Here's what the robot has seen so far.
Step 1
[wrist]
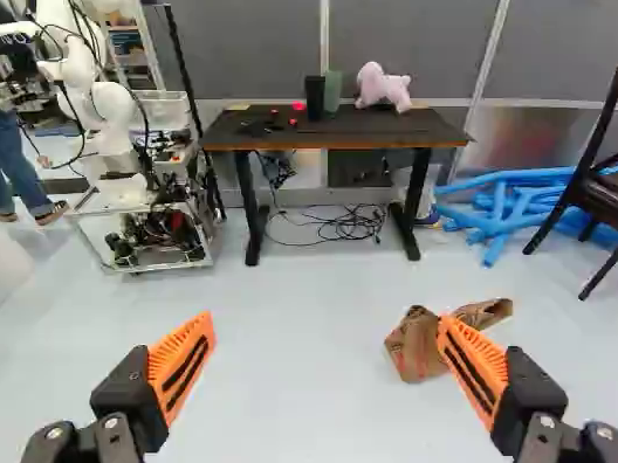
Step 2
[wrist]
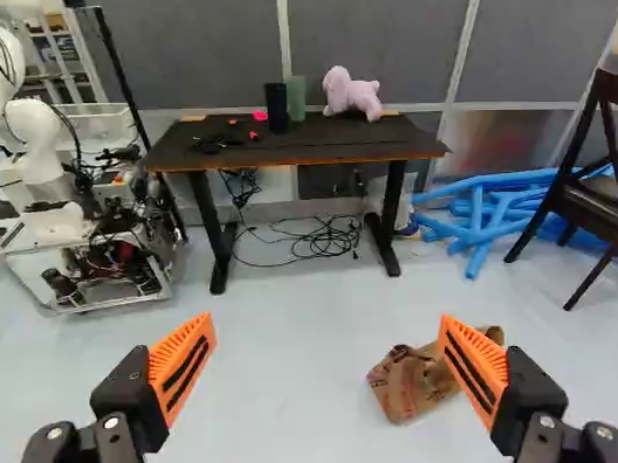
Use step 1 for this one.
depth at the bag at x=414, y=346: 0.87 meters
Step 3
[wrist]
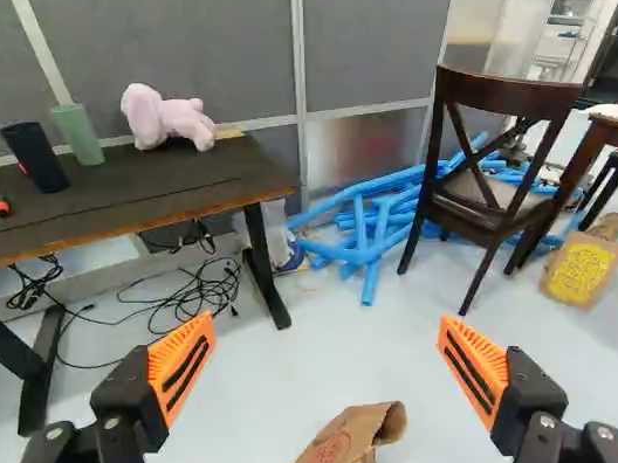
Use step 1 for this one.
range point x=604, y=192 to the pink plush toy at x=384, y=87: 1.08 meters
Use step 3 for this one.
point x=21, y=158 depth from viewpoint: 0.74 meters
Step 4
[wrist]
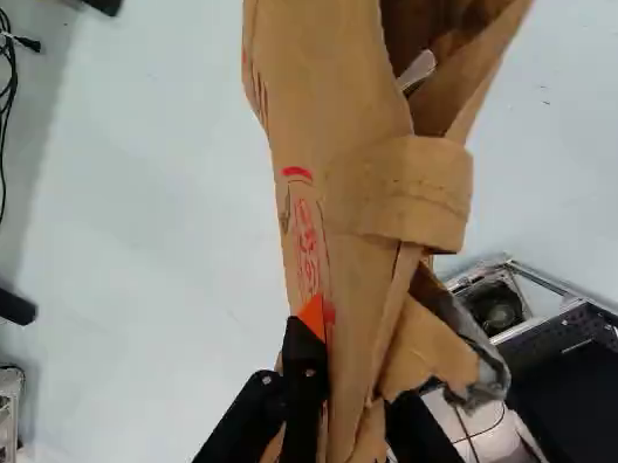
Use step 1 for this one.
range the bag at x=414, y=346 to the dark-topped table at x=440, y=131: 0.87 meters
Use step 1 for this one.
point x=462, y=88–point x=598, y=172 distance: 0.75 meters
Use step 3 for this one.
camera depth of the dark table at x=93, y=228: 0.65 meters
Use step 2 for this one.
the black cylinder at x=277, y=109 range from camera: 1.15 meters
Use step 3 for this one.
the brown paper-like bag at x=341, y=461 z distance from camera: 0.55 meters
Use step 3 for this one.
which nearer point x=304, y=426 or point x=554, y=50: Point x=304, y=426
